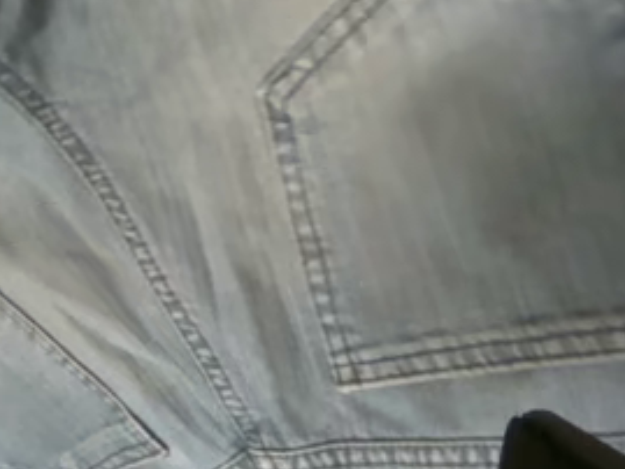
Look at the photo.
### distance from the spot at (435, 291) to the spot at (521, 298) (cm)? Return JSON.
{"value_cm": 2.6}

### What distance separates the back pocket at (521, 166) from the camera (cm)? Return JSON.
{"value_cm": 23.6}

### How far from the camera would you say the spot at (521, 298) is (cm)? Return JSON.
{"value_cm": 25.0}

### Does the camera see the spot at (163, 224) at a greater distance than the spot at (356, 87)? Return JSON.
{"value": true}

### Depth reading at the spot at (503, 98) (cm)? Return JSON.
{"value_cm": 23.0}

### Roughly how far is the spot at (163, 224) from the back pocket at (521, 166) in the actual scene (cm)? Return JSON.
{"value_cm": 12.9}

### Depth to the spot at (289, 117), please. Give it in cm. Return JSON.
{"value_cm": 25.5}

